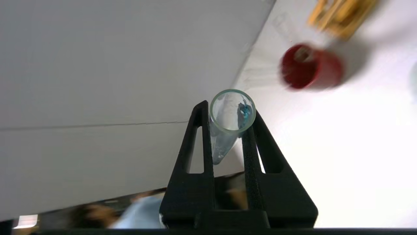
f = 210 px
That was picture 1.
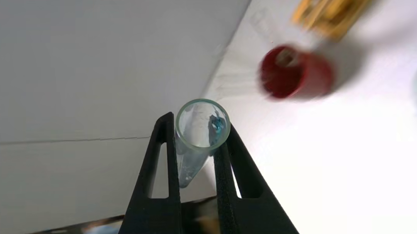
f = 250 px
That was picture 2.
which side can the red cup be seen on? right
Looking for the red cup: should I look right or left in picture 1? right
